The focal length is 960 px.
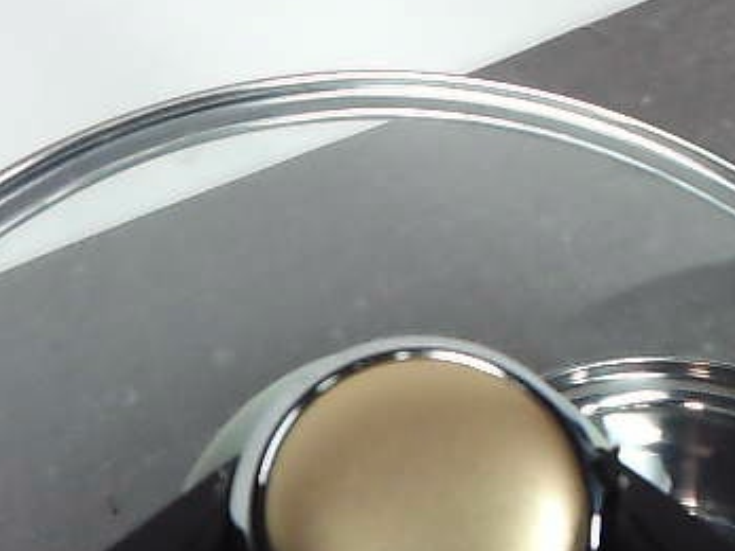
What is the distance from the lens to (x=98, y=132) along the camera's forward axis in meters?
0.177

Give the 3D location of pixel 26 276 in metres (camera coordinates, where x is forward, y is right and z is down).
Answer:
(0.778, -0.268, 0.001)

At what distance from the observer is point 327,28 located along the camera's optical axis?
0.755 metres

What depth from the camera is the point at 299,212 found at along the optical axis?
2.525ft

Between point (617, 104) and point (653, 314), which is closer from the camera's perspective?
point (653, 314)

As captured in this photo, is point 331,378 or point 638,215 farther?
point 638,215

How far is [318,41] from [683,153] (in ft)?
1.980

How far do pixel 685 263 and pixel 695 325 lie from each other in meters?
0.058

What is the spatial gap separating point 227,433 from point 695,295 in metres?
0.530

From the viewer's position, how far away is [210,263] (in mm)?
745

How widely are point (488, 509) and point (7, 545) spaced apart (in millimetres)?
559

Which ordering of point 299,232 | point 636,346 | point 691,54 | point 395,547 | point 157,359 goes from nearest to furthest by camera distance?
point 395,547
point 636,346
point 157,359
point 299,232
point 691,54

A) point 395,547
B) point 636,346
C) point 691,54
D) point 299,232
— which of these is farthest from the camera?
point 691,54

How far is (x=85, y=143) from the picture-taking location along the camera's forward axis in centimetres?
17.7

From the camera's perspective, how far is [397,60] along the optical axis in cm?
79.5

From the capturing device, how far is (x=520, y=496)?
10.1 cm

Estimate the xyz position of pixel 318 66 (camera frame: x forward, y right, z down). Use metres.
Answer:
(0.770, -0.038, -0.166)

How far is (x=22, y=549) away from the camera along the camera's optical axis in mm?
586

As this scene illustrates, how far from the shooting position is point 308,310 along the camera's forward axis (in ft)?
2.251

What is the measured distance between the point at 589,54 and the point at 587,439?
0.792 metres

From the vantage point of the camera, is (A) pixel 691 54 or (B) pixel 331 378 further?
(A) pixel 691 54

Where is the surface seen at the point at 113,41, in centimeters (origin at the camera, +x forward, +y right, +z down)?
(69.4, -17.9, -16.5)

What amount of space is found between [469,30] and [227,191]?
24.3cm
